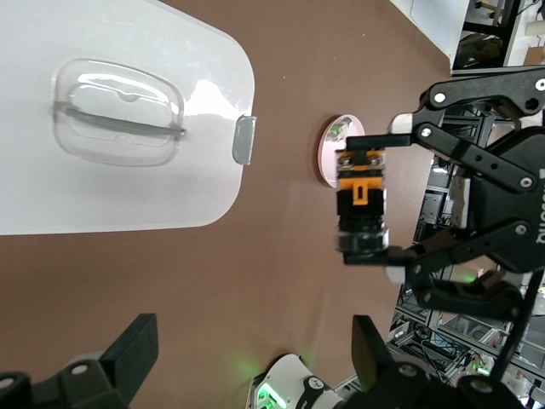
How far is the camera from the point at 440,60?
1.113 metres

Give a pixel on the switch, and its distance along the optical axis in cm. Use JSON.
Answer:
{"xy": [361, 198], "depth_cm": 21.8}

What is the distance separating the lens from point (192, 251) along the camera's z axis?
0.601 metres

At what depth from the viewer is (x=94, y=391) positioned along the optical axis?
9.2 centimetres

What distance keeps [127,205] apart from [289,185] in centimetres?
43.7

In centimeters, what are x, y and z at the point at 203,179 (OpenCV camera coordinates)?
(-8.8, -3.5, 40.2)

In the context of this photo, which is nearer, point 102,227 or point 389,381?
point 389,381

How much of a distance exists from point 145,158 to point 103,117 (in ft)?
0.190

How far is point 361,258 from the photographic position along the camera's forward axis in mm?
232

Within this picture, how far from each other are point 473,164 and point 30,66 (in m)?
0.342

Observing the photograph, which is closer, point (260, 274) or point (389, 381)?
point (389, 381)

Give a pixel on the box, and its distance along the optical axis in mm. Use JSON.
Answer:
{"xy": [110, 128], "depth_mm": 318}

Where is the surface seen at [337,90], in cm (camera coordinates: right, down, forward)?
(14.7, -27.7, 77.8)

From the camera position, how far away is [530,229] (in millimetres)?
202

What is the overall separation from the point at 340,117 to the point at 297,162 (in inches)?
6.10

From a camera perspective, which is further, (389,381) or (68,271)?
(68,271)

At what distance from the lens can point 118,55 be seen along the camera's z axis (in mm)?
310

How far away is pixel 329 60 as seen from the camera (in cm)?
73.2

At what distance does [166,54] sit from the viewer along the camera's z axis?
0.340 m
